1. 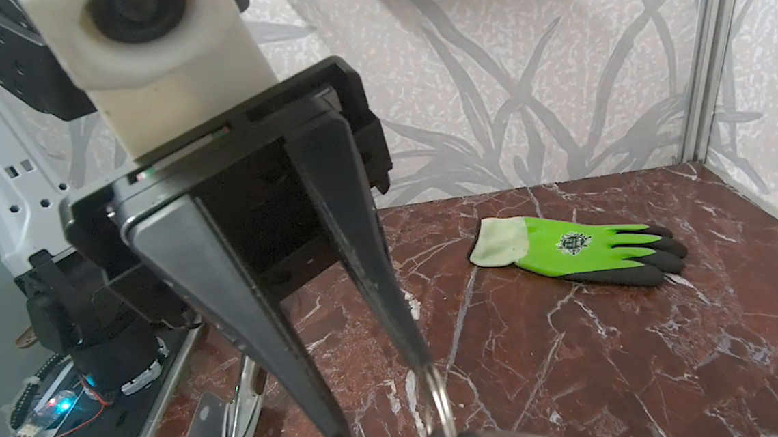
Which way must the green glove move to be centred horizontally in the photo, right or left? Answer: left
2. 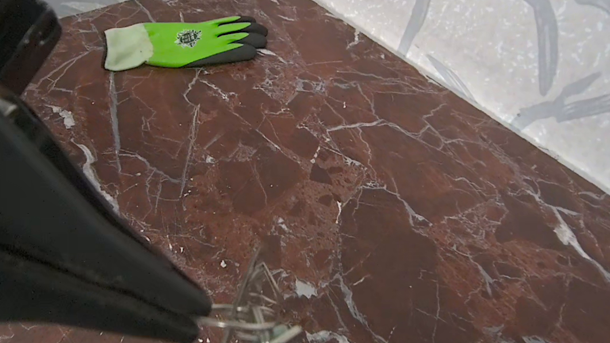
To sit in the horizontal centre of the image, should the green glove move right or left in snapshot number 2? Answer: right
